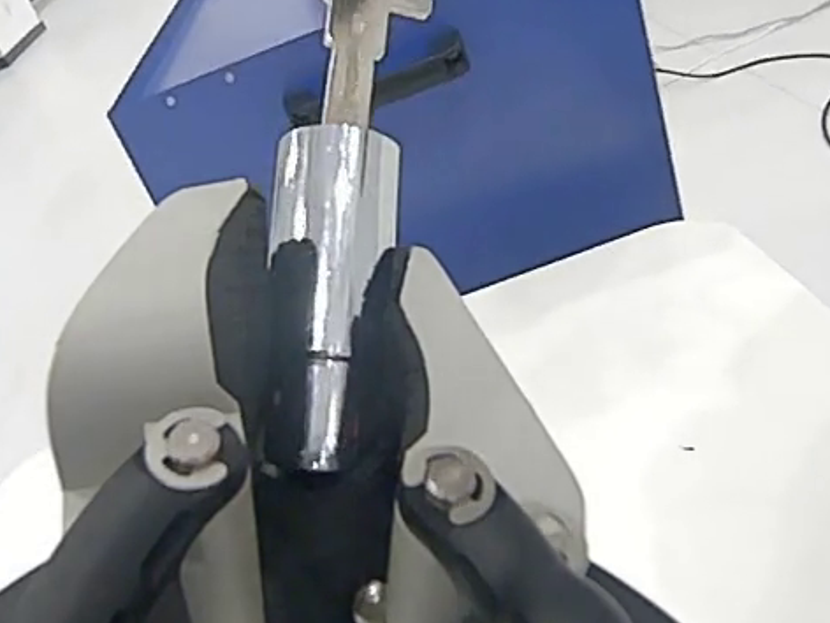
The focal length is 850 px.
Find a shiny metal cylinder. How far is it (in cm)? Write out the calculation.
Position in the image: (331, 173)
Endpoints: (323, 471), (337, 124)
Span in the image = √((337 - 323)² + (471 - 124)²) = 347 px
Physical span ≈ 5.0 cm
Depth = focal length · physical span / span in the image = 850 · 5.0 / 347 = 12.2 cm
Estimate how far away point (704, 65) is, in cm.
224.8
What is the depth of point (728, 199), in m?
1.71
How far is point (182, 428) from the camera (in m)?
0.09
